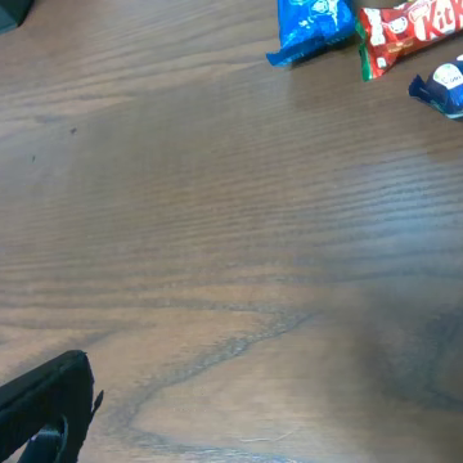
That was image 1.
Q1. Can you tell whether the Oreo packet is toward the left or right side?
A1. right

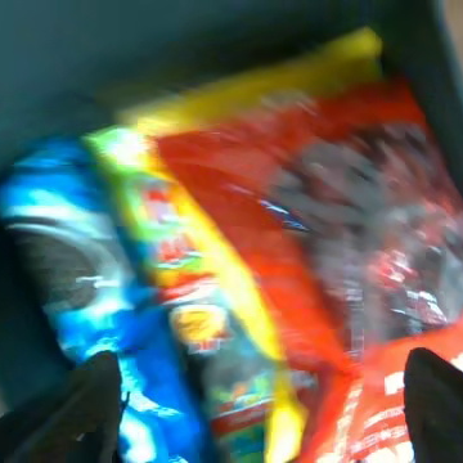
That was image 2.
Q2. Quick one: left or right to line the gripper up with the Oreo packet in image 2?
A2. left

